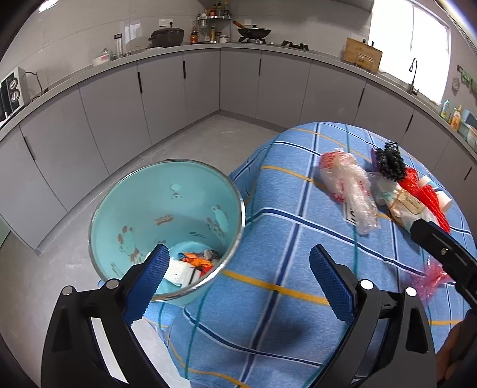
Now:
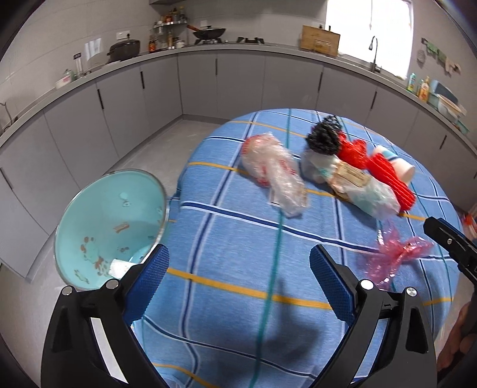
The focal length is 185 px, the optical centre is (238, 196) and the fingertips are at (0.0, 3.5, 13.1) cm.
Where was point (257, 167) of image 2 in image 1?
[338, 183]
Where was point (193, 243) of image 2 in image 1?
[282, 253]
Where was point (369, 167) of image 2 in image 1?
[418, 196]
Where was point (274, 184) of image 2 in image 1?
[353, 203]
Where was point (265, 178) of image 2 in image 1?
[342, 195]
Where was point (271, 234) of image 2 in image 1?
[350, 250]
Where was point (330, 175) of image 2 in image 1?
[392, 200]
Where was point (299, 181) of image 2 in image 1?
[372, 202]
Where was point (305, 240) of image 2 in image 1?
[373, 258]
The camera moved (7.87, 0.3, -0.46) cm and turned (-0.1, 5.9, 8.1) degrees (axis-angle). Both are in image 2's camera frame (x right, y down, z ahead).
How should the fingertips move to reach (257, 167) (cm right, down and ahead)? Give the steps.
Match in image 1: (338, 183)
Lens distortion: too large to triangulate
Estimated depth ≈ 22.7 cm
Right of the camera = (x - centre x) × depth / focal length = (257 - 238) × 22.7 / 185 = 2.3 cm
Down from the camera = (y - centre y) × depth / focal length = (167 - 196) × 22.7 / 185 = -3.6 cm
Offset = (right, down, depth) - fingertips = (2.3, -3.6, 22.7) - (0.0, 3.5, 13.1) = (2.3, -7.1, 9.6) cm
Is that point where the fingertips would close? no
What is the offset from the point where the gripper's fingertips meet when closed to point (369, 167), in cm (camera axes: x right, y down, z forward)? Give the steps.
Match in image 1: (418, 196)
Lens distortion: too large to triangulate
Estimated depth ≈ 23.8 cm
Right of the camera ≈ 20.8 cm
Down from the camera ≈ -4.6 cm
Offset = (right, down, depth) - fingertips = (20.8, -4.6, 23.8) - (0.0, 3.5, 13.1) = (20.8, -8.1, 10.7) cm
Is that point where the fingertips would close? no
